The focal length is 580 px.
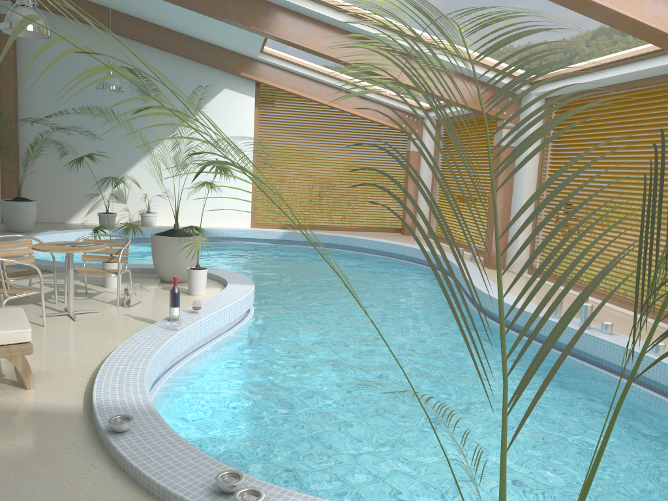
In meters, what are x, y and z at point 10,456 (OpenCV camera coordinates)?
(-1.76, 1.12, 3.14)

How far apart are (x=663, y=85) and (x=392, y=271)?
5563mm

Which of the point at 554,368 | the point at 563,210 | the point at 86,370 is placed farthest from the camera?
the point at 563,210

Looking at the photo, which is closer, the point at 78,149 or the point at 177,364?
the point at 177,364

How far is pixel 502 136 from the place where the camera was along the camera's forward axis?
33.0ft

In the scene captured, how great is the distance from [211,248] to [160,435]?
9729mm

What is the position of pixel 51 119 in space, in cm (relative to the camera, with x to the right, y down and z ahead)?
(-659, -307, 1351)

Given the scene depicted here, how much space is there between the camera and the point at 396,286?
9.75 m

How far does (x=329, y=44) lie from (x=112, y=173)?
7.17 metres

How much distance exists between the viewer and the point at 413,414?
4.60 m

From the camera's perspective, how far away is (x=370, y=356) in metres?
5.98

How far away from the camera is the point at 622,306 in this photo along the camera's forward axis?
776 cm

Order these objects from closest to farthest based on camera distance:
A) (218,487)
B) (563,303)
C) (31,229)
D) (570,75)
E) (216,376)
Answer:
1. (218,487)
2. (216,376)
3. (563,303)
4. (570,75)
5. (31,229)

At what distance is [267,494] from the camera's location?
9.09 feet

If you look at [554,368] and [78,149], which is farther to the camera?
[78,149]

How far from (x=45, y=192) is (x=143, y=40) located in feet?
14.0

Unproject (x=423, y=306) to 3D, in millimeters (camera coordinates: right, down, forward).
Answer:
(1288, 807, 8371)

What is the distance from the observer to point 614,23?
502 cm

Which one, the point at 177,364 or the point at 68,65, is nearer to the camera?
the point at 177,364

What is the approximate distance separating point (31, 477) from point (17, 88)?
502 inches

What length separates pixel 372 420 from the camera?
14.6ft

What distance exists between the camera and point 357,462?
12.5 ft

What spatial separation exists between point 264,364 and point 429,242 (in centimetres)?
468
